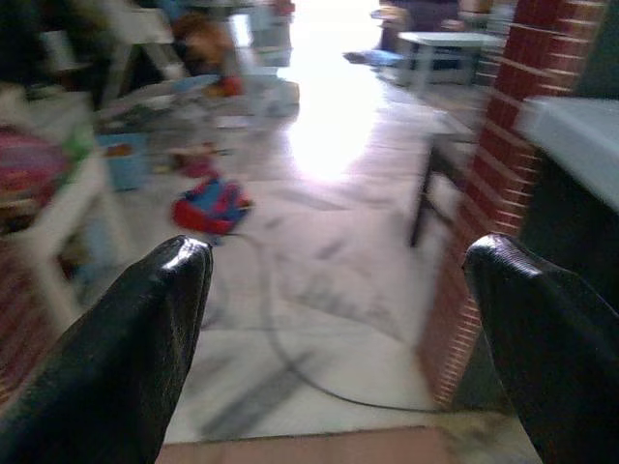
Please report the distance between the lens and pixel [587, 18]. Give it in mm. 454 millimetres.
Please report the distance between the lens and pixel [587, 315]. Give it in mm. 64 millimetres.
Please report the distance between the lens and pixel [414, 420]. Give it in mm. 847 millimetres.
